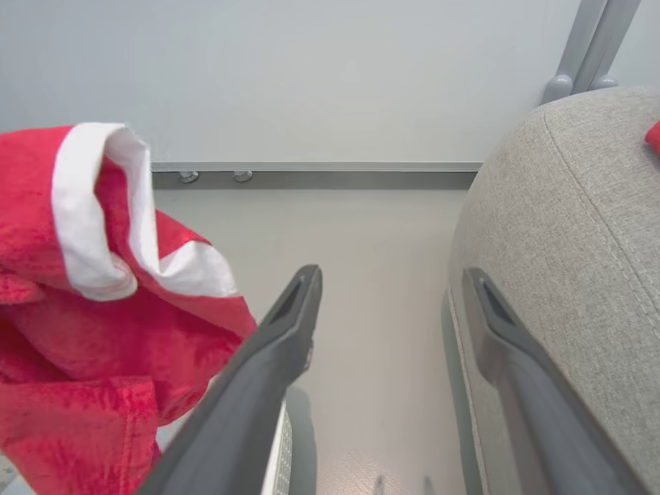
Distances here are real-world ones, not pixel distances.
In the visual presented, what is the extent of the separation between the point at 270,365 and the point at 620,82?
2.148 feet

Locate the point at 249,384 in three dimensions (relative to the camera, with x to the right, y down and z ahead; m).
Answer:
(-0.016, 0.027, 0.072)

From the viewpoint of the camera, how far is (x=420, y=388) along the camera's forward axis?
0.45m

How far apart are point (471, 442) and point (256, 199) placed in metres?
0.55

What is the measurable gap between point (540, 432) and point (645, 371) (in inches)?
5.22

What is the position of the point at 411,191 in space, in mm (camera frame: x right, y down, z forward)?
(163, -112, 690)

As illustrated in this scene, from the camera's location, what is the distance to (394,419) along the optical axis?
427mm

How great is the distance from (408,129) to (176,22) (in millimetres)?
363

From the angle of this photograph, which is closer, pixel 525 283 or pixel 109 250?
pixel 109 250

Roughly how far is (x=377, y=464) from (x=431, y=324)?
0.20 m

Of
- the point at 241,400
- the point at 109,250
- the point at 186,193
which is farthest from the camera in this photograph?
the point at 186,193

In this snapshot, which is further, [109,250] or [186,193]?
[186,193]

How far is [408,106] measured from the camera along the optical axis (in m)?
0.55

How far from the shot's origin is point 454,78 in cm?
50.4

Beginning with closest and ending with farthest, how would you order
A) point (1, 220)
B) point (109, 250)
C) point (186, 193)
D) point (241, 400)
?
point (241, 400), point (1, 220), point (109, 250), point (186, 193)

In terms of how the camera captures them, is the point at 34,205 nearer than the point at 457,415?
Yes

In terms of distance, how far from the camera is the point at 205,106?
590 mm

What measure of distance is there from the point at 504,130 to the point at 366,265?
1.062ft

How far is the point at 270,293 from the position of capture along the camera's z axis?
0.57 meters

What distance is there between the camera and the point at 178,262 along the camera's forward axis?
0.20 meters

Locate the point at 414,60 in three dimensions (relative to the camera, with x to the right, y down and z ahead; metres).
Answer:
(0.122, -0.270, 0.493)

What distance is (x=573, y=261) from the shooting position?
18.5 centimetres

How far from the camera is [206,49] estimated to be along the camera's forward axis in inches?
20.52
